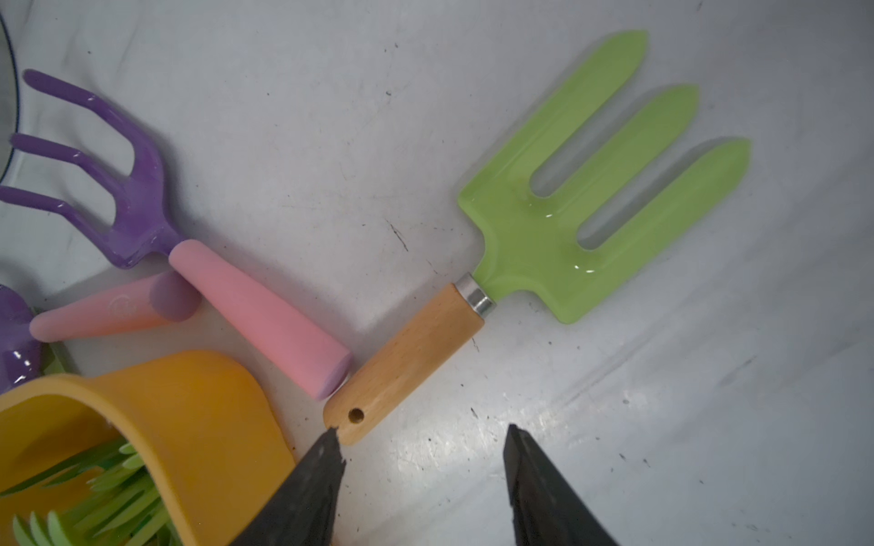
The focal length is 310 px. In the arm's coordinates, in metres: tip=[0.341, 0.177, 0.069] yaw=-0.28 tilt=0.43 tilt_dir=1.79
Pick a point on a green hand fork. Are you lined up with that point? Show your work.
Green hand fork: pixel (535, 258)
Where the gripper would land: (452, 377)
Gap right in the picture ~ 0.035 m
Gap up in the picture ~ 0.054 m
Picture right, in the arm's axes = (cos(yaw), sin(yaw)) = (cos(-0.28), sin(-0.28)) = (0.961, -0.276)
Picture up, in the arm's axes = (-sin(yaw), cos(yaw)) = (0.276, 0.961)
Move = gap right * picture right + gap up * picture up = 0.035 * (0.961, -0.276) + 0.054 * (0.276, 0.961) = (0.049, 0.042) m
Target = tip + move = (0.341, 0.177) + (0.049, 0.042) = (0.390, 0.219) m
Length of the move = sqrt(0.049**2 + 0.042**2) = 0.065 m
Lined up (within 0.02 m)? 0.065 >= 0.02, so no
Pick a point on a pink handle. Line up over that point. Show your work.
Pink handle: pixel (283, 334)
Where the gripper would land: (452, 377)
Gap right in the picture ~ -0.074 m
Gap up in the picture ~ 0.020 m
Picture right, in the arm's axes = (cos(yaw), sin(yaw)) = (cos(-0.28), sin(-0.28)) = (0.961, -0.276)
Picture up, in the arm's axes = (-sin(yaw), cos(yaw)) = (0.276, 0.961)
Move = gap right * picture right + gap up * picture up = -0.074 * (0.961, -0.276) + 0.020 * (0.276, 0.961) = (-0.066, 0.040) m
Target = tip + move = (0.341, 0.177) + (-0.066, 0.040) = (0.275, 0.217) m
Length of the move = sqrt((-0.066)**2 + 0.040**2) = 0.077 m
Lined up already (within 0.02 m)? 0.077 >= 0.02, so no
